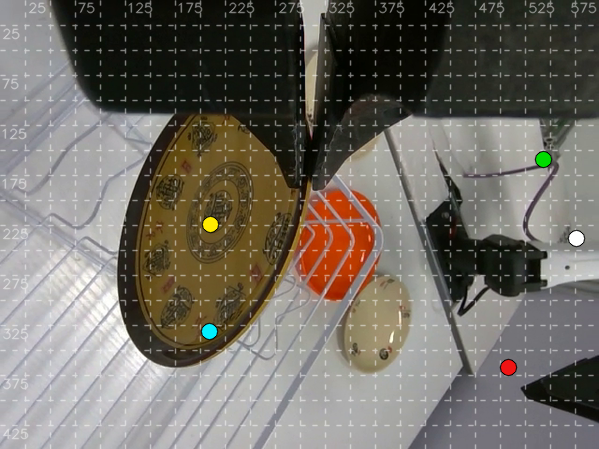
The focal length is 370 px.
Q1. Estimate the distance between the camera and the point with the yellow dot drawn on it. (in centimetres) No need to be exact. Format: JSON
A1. {"value_cm": 19}

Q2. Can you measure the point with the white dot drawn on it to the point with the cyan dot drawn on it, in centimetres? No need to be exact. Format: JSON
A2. {"value_cm": 126}

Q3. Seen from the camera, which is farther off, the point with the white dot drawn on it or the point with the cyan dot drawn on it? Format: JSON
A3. {"value": "point with the white dot drawn on it"}

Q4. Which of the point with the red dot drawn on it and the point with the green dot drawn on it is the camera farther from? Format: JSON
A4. {"value": "point with the green dot drawn on it"}

